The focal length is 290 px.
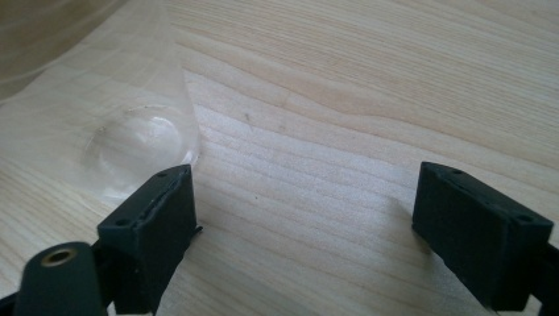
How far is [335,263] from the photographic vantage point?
98mm

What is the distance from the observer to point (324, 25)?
0.157 metres

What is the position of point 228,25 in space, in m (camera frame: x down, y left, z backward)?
(-0.074, 0.027, -0.157)

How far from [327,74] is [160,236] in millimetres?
106

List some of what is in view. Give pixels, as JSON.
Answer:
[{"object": "glass", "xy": [124, 124]}]

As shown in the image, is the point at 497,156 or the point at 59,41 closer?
the point at 497,156

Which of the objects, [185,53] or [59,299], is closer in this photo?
[59,299]

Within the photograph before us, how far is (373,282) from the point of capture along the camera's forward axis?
0.311ft

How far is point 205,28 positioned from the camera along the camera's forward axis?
0.156 m

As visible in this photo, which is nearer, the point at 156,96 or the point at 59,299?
the point at 59,299

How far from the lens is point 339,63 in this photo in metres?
0.143

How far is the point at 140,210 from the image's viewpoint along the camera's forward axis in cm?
6.5

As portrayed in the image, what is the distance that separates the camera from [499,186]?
0.111m

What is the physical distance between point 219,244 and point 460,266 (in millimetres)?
73

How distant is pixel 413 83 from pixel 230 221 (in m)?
0.106

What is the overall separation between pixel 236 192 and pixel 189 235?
25 millimetres

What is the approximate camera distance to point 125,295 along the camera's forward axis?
0.064 m

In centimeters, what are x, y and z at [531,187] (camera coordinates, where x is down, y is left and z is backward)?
(1.1, -9.9, -11.1)
